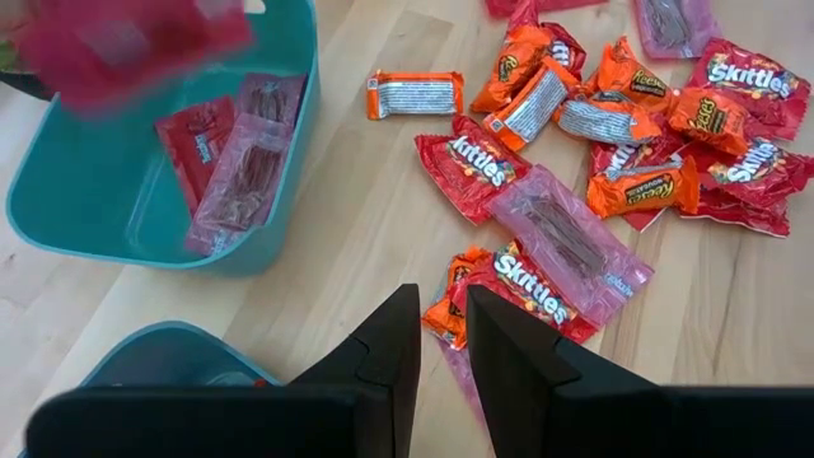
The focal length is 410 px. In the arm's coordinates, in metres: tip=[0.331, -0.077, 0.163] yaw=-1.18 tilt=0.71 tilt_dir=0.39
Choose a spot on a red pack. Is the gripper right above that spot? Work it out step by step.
Red pack: pixel (733, 70)
Where the gripper would land: (427, 353)
Offset right in the picture ≈ 0.245 m
Offset up in the picture ≈ 0.213 m
Picture right, in the arm's axes = (cos(yaw), sin(yaw)) = (cos(-1.18), sin(-1.18)) = (0.381, -0.925)
Picture up, in the arm's axes = (-sin(yaw), cos(yaw)) = (0.925, 0.381)
Move = offset right × picture right + offset up × picture up = 0.245 × (0.381, -0.925) + 0.213 × (0.925, 0.381) = (0.290, -0.145) m
New position = tip + move = (0.331, -0.077) + (0.290, -0.145) = (0.621, -0.222) m
Length of the move = √(0.290² + (-0.145)²) = 0.324 m
Lined up (within 0.02 m)? 0.324 ≥ 0.02, so no
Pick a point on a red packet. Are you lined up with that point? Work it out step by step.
Red packet: pixel (598, 272)
Where the gripper would land: (427, 353)
Offset right in the picture ≈ 0.118 m
Offset up in the picture ≈ 0.052 m
Picture right, in the arm's axes = (cos(yaw), sin(yaw)) = (cos(-1.18), sin(-1.18)) = (0.381, -0.925)
Picture up, in the arm's axes = (-sin(yaw), cos(yaw)) = (0.925, 0.381)
Move = offset right × picture right + offset up × picture up = 0.118 × (0.381, -0.925) + 0.052 × (0.925, 0.381) = (0.093, -0.089) m
New position = tip + move = (0.331, -0.077) + (0.093, -0.089) = (0.424, -0.166) m
Length of the move = √(0.093² + (-0.089)²) = 0.129 m
Lined up (within 0.02 m)? 0.129 ≥ 0.02, so no
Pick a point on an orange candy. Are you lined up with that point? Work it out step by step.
Orange candy: pixel (649, 188)
Where the gripper would land: (427, 353)
Offset right in the picture ≈ 0.153 m
Offset up in the picture ≈ 0.106 m
Picture right, in the arm's axes = (cos(yaw), sin(yaw)) = (cos(-1.18), sin(-1.18)) = (0.381, -0.925)
Picture up, in the arm's axes = (-sin(yaw), cos(yaw)) = (0.925, 0.381)
Move = offset right × picture right + offset up × picture up = 0.153 × (0.381, -0.925) + 0.106 × (0.925, 0.381) = (0.156, -0.101) m
New position = tip + move = (0.331, -0.077) + (0.156, -0.101) = (0.487, -0.178) m
Length of the move = √(0.156² + (-0.101)²) = 0.186 m
Lined up (within 0.02 m)? 0.186 ≥ 0.02, so no
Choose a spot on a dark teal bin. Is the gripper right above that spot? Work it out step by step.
Dark teal bin: pixel (94, 205)
Where the gripper would land: (427, 353)
Offset right in the picture ≈ -0.225 m
Offset up in the picture ≈ 0.095 m
Picture right, in the arm's axes = (cos(yaw), sin(yaw)) = (cos(-1.18), sin(-1.18)) = (0.381, -0.925)
Picture up, in the arm's axes = (-sin(yaw), cos(yaw)) = (0.925, 0.381)
Move = offset right × picture right + offset up × picture up = -0.225 × (0.381, -0.925) + 0.095 × (0.925, 0.381) = (0.002, 0.244) m
New position = tip + move = (0.331, -0.077) + (0.002, 0.244) = (0.333, 0.167) m
Length of the move = √(0.002² + 0.244²) = 0.244 m
Lined up (within 0.02 m)? 0.244 ≥ 0.02, so no
